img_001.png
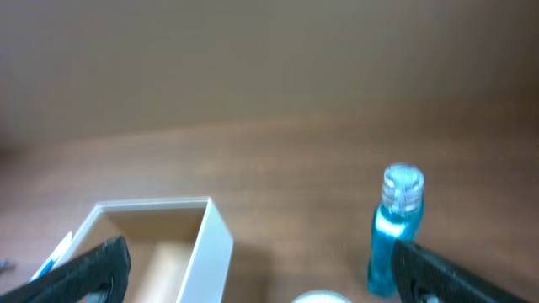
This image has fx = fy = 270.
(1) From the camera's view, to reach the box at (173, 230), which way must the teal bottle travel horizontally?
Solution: left
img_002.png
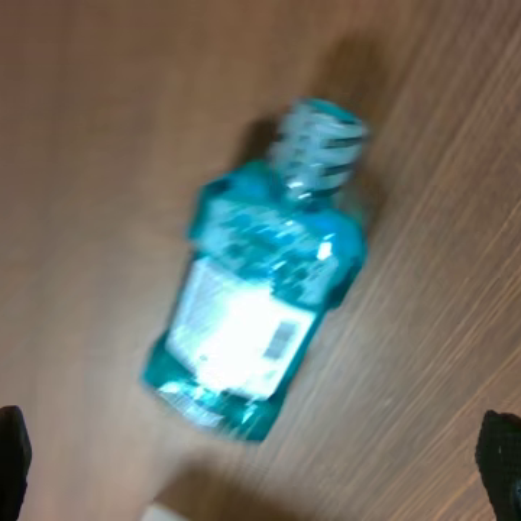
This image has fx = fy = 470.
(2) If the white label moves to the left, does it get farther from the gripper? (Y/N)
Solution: Y
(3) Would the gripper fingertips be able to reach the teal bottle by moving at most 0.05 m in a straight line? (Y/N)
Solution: N
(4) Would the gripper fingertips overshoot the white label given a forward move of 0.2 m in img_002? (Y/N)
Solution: Y
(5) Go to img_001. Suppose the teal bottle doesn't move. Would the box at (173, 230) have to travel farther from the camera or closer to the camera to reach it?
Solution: closer
